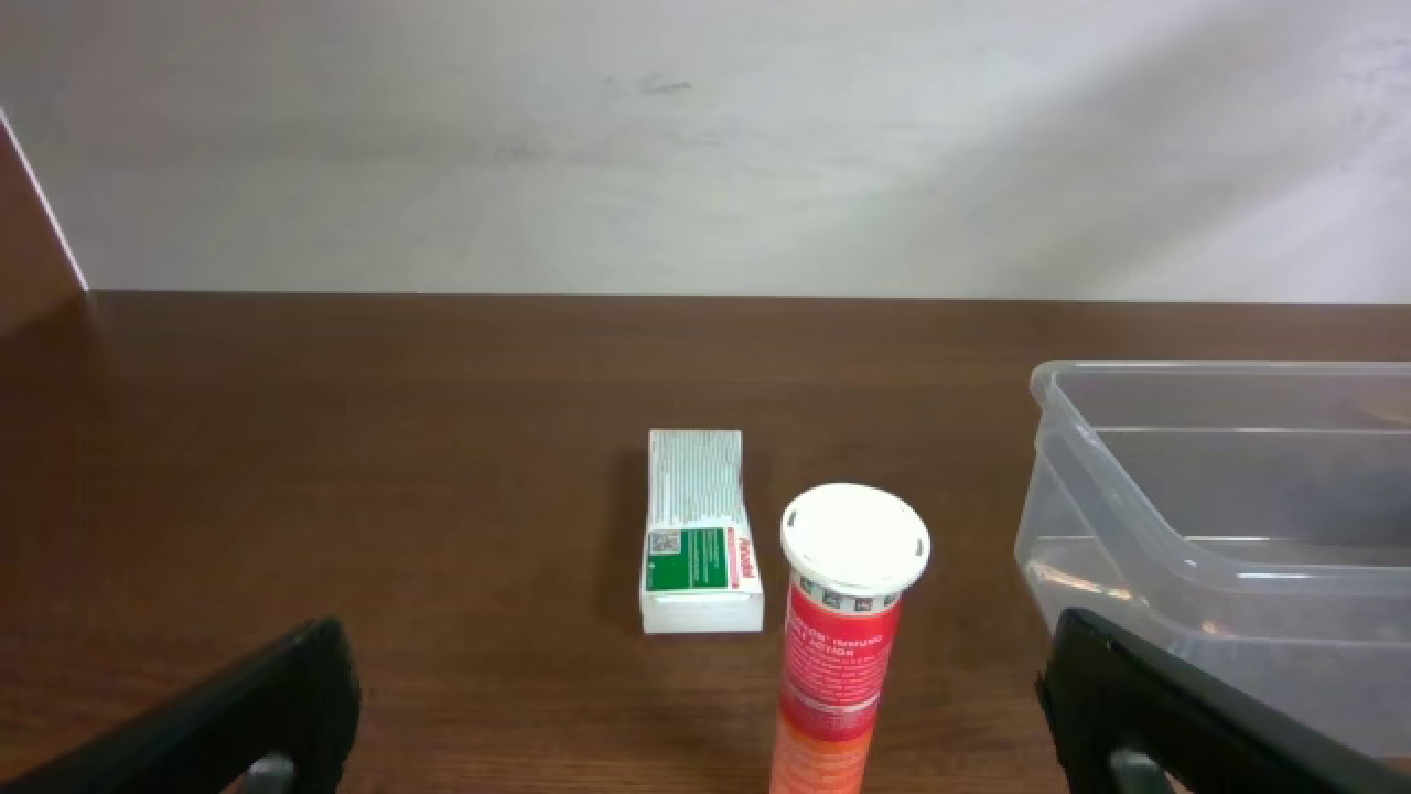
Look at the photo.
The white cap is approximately 0.033 m in width.
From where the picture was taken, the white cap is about 0.164 m away.
